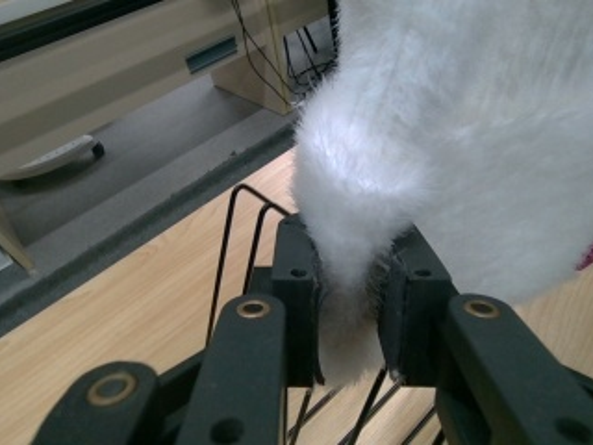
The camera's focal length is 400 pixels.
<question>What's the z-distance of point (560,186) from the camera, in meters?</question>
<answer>Close to 0.125 m.</answer>
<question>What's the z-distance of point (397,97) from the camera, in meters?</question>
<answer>Close to 0.085 m.</answer>
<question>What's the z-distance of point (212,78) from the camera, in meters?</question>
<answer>Close to 2.045 m.</answer>
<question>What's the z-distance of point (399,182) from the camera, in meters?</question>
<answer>Close to 0.087 m.</answer>
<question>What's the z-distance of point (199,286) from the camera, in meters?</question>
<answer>Close to 0.410 m.</answer>
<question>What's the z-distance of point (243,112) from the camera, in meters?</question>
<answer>Close to 1.840 m.</answer>
